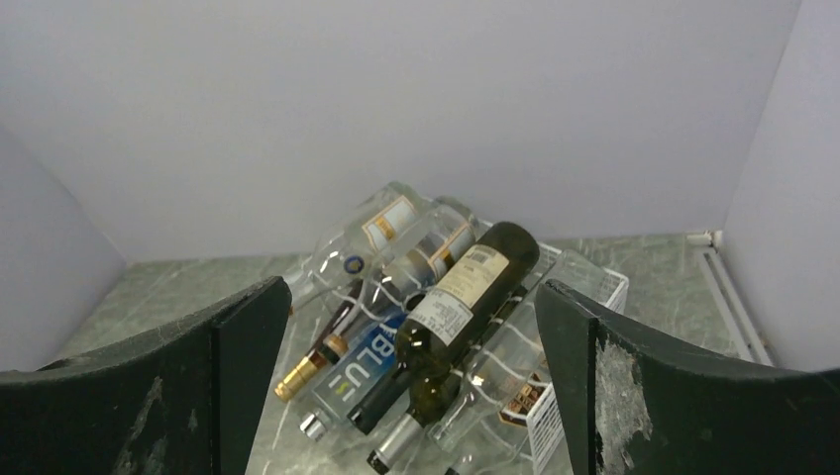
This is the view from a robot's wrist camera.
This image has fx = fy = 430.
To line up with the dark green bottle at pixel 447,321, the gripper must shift right.
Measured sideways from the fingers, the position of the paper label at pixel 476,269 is 61 mm right.
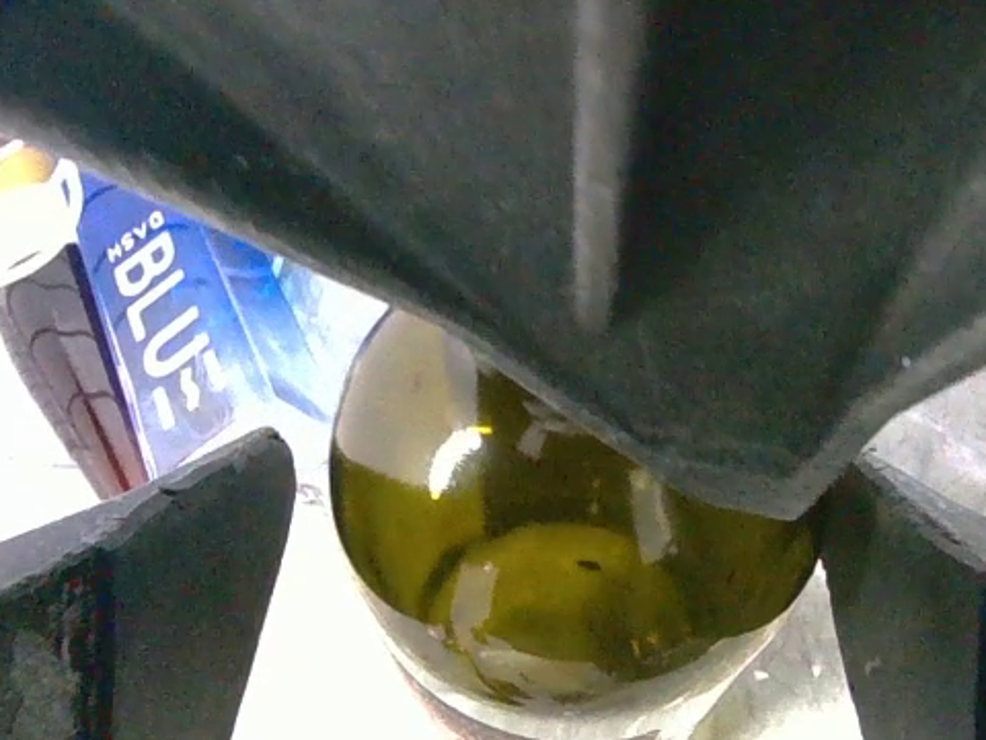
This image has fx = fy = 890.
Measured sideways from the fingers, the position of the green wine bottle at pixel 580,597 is 6 mm right.
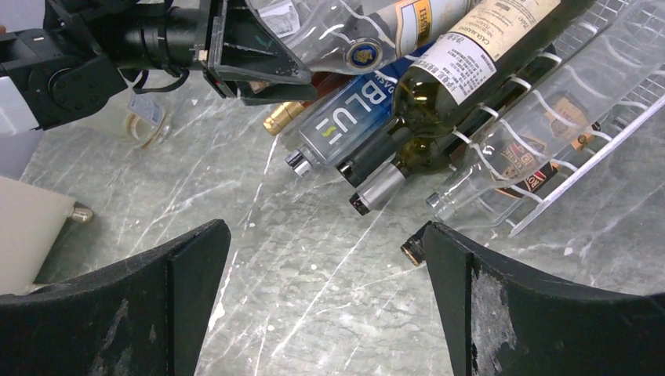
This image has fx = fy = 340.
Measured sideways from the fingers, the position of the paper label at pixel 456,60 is 106 mm right.
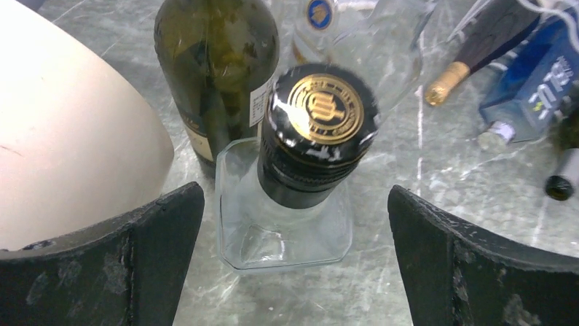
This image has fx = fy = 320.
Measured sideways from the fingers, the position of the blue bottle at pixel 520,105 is 249 mm right.
